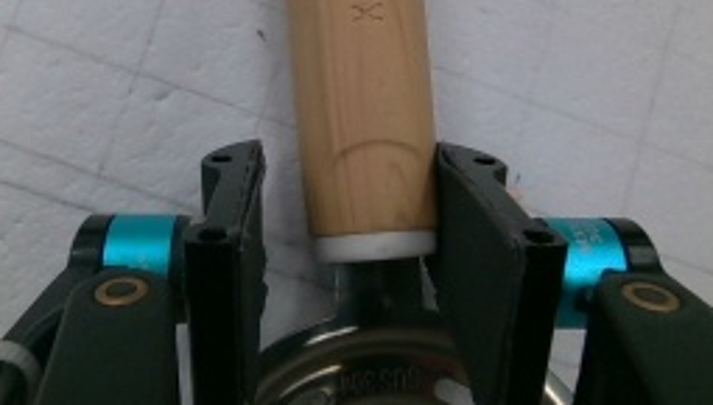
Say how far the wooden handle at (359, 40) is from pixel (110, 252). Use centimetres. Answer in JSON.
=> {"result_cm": 4.8}
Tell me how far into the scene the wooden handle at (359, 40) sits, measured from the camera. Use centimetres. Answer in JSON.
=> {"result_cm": 9.3}
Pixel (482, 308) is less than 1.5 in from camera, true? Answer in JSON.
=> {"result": false}
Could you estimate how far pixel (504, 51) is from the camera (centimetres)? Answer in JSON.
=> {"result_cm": 11.7}
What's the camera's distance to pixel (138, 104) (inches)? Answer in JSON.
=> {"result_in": 4.1}
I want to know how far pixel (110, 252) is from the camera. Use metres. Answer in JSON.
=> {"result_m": 0.073}
